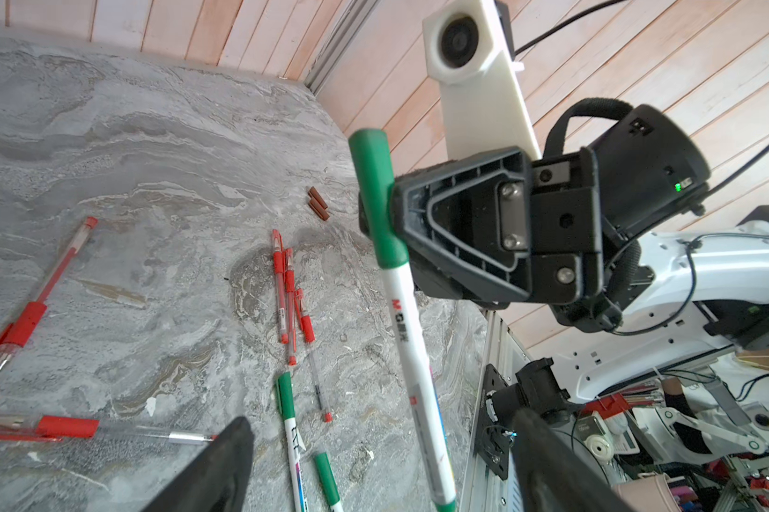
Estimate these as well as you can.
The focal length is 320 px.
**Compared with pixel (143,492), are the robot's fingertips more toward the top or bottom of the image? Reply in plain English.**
The robot's fingertips are closer to the top edge than pixel (143,492).

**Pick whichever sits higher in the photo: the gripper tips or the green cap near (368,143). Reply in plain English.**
In the photo, the green cap near (368,143) appears higher than the gripper tips.

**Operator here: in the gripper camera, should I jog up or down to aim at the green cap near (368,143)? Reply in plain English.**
Up from the camera's view.

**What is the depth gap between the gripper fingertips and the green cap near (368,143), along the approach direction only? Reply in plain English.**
4.0 cm from the fingertips.

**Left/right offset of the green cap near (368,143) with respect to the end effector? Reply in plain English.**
Maybe 0.3 cm to the left.

